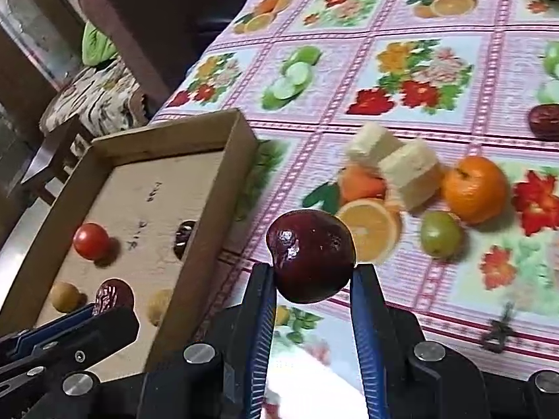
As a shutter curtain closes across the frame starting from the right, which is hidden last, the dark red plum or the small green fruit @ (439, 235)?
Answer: The dark red plum
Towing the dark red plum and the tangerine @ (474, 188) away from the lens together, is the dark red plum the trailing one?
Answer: Yes
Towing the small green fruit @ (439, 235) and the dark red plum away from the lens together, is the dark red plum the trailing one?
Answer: Yes
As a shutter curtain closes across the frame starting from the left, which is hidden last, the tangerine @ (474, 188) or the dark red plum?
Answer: The tangerine
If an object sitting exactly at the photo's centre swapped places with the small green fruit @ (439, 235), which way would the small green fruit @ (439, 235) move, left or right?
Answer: Left
